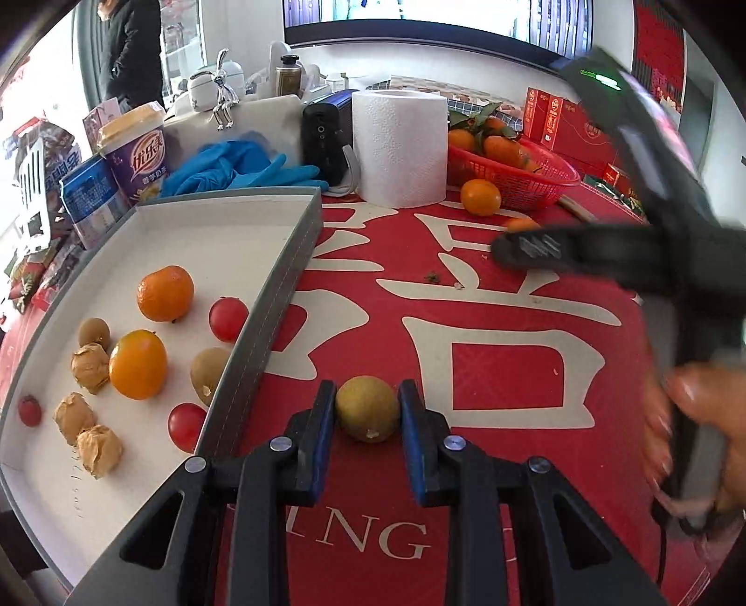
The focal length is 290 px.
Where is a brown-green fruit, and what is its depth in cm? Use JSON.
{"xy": [369, 411], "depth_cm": 10.0}
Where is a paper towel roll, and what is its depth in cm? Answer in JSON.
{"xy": [400, 129], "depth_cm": 18.0}
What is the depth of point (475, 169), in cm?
21.5
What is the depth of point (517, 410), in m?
0.121
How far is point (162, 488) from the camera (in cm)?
5.3
